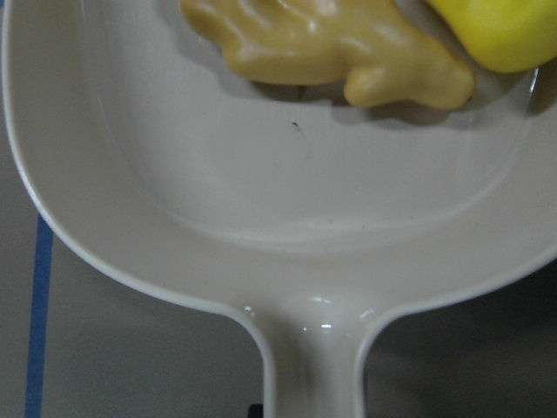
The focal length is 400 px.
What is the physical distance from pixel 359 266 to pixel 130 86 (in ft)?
0.432

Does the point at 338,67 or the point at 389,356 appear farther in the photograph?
the point at 389,356

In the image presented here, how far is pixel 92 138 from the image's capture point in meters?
0.180

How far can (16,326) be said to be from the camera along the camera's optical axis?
218mm

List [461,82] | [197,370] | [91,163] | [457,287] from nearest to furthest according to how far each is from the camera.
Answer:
[457,287], [461,82], [91,163], [197,370]

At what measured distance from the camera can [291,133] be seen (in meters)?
0.180

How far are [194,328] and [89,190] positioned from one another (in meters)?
0.084

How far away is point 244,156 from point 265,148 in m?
0.011

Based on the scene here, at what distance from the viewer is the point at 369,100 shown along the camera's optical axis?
154 millimetres

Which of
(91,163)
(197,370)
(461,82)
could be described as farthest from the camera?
(197,370)

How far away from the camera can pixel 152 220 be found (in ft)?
0.568

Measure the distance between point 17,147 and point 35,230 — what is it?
0.074 metres

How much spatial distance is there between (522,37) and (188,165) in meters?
0.138

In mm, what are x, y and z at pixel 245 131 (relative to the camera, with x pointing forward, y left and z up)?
(183, 15, 36)

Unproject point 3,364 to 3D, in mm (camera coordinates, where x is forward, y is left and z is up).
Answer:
(220, 151, -84)

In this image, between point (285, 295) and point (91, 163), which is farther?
point (91, 163)

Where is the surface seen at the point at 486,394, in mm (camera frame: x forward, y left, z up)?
(180, -92, -81)

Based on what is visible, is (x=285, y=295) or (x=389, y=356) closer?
(x=285, y=295)

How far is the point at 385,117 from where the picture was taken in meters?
0.173

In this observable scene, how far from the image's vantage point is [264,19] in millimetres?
153

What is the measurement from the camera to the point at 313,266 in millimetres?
159

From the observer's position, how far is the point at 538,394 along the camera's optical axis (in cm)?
17.6
